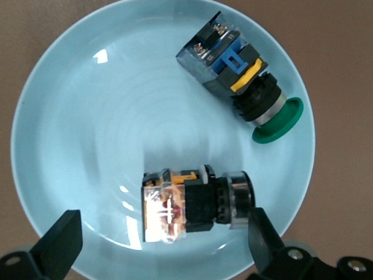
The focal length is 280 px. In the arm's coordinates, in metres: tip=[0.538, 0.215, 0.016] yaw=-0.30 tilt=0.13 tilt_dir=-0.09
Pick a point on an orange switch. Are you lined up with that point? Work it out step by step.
Orange switch: pixel (186, 203)
Spot straight below the gripper: (166, 214)
Offset right in the picture ~ 0.011 m
Offset up in the picture ~ 0.008 m
Picture right, in the arm's axes = (cos(yaw), sin(yaw)) = (cos(-0.30), sin(-0.30)) = (0.955, -0.296)
Picture up, in the arm's axes = (-sin(yaw), cos(yaw)) = (0.296, 0.955)
Move = offset right * picture right + offset up * picture up = 0.011 * (0.955, -0.296) + 0.008 * (0.296, 0.955) = (0.013, 0.004) m
New position = tip + move = (0.538, 0.215) + (0.013, 0.004) = (0.551, 0.219) m
Distance to move = sqrt(0.013**2 + 0.004**2) = 0.014 m
Lined up (within 0.02 m)? 0.014 < 0.02, so yes
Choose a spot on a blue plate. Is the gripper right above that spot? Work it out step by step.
Blue plate: pixel (80, 126)
Spot straight below the gripper: (166, 214)
Offset right in the picture ~ -0.051 m
Offset up in the picture ~ 0.051 m
Picture right, in the arm's axes = (cos(yaw), sin(yaw)) = (cos(-0.30), sin(-0.30)) = (0.955, -0.296)
Picture up, in the arm's axes = (-sin(yaw), cos(yaw)) = (0.296, 0.955)
Move = offset right * picture right + offset up * picture up = -0.051 * (0.955, -0.296) + 0.051 * (0.296, 0.955) = (-0.034, 0.064) m
New position = tip + move = (0.538, 0.215) + (-0.034, 0.064) = (0.504, 0.279) m
Distance to move = sqrt((-0.034)**2 + 0.064**2) = 0.072 m
Lined up (within 0.02 m)? 0.072 >= 0.02, so no
